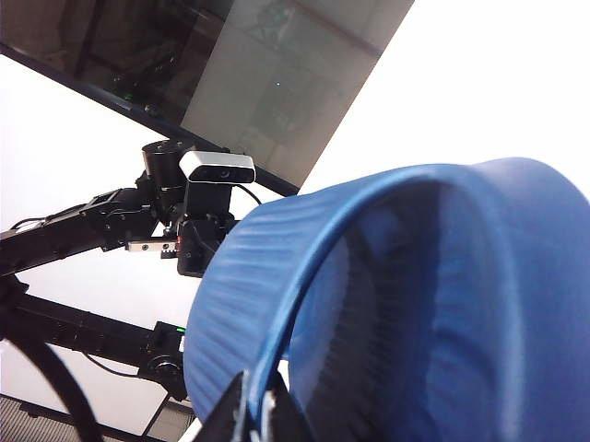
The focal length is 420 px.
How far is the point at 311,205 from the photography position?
0.392 ft

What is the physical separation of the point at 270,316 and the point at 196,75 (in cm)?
330.1

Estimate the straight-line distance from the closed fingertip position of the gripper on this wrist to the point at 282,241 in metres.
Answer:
0.04

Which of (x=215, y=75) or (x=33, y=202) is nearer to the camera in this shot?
(x=33, y=202)

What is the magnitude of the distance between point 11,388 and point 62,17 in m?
2.84

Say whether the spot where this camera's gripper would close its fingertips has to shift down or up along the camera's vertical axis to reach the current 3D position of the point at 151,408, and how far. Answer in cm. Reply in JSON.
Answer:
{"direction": "down", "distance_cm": 62.5}

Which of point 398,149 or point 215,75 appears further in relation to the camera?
point 215,75

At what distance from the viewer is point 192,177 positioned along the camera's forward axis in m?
0.42

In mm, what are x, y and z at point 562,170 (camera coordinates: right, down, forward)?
(159, -30, 255)

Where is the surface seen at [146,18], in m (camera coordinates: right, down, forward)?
(-1.125, -1.466, 3.074)

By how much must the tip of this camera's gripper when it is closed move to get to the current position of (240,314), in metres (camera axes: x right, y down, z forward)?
(-0.007, -0.012, 0.015)

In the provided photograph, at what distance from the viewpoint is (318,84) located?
9.796ft

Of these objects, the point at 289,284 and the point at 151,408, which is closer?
the point at 289,284

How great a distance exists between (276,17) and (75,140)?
2.21 metres

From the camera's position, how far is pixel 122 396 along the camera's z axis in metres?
1.45

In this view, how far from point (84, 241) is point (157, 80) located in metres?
3.00

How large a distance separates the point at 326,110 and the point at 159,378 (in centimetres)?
267.4

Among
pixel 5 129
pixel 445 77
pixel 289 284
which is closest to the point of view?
pixel 289 284

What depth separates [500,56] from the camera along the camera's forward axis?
37.9cm

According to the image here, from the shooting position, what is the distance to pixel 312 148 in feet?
10.29

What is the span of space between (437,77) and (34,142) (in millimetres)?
982

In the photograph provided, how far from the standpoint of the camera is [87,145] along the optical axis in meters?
1.04

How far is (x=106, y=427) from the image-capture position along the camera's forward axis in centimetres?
148.2

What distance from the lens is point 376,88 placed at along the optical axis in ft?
2.20

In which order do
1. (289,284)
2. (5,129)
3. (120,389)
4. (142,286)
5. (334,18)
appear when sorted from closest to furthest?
(289,284)
(5,129)
(142,286)
(120,389)
(334,18)

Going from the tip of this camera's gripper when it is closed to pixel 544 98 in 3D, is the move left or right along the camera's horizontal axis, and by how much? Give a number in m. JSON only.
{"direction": "right", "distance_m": 0.182}

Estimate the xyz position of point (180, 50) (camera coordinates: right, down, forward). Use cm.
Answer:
(-87.6, -123.8, 307.3)
